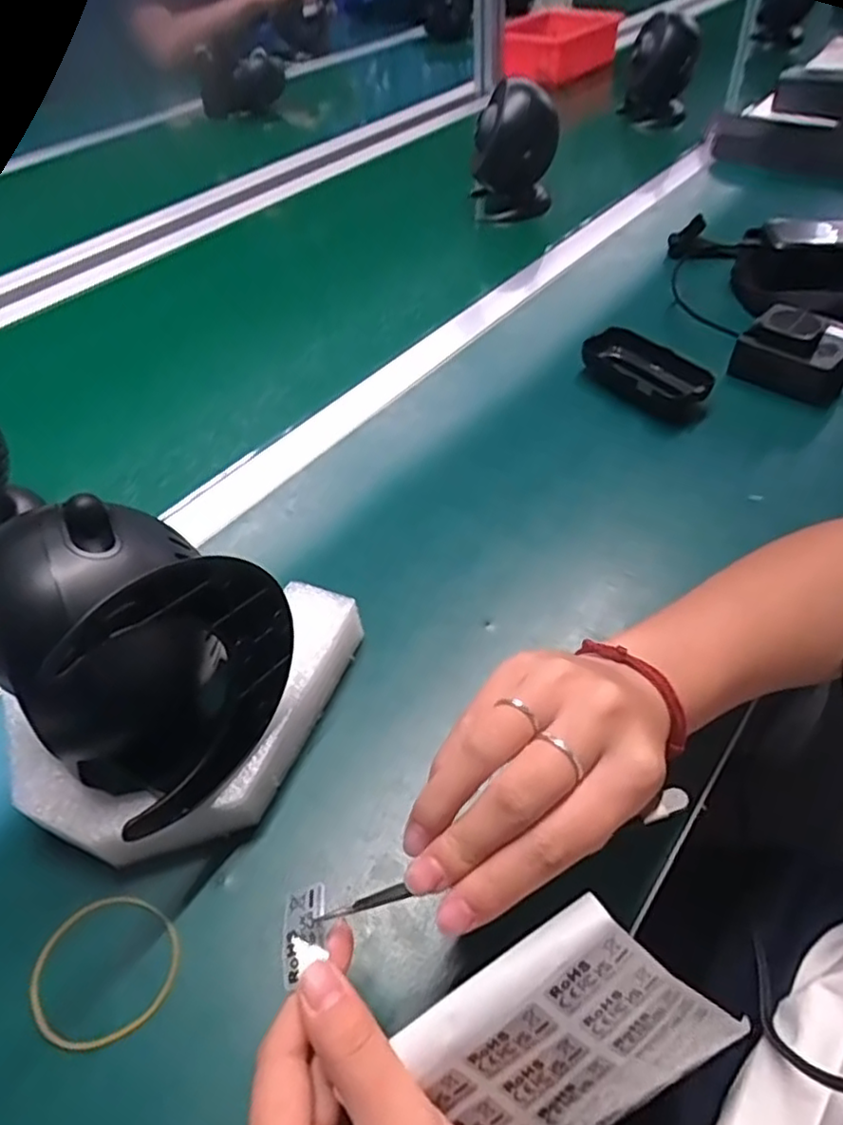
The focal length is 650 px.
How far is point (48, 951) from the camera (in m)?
0.285
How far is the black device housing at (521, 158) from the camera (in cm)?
76.5
